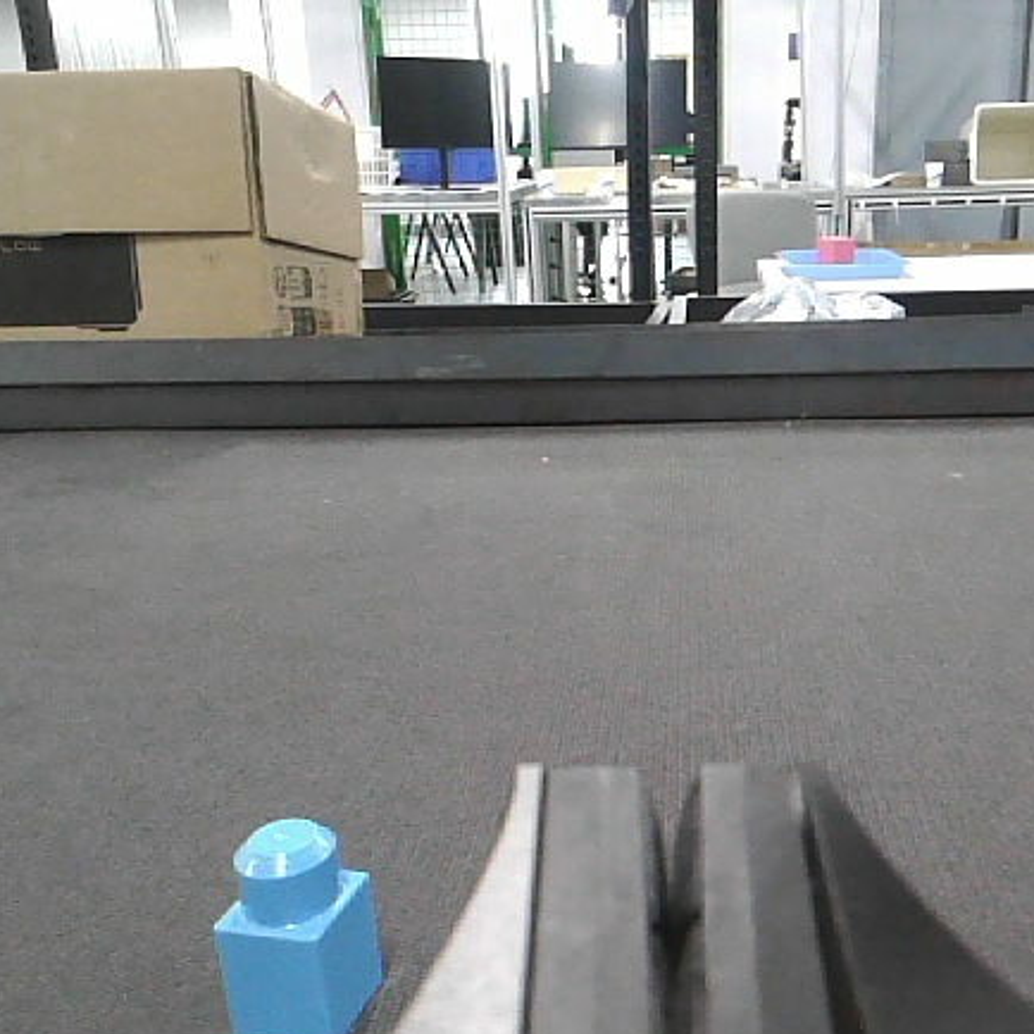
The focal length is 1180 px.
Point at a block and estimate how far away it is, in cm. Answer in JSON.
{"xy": [299, 942], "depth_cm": 31.8}
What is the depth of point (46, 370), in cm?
94.2
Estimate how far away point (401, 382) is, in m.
0.996
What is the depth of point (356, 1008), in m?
0.337
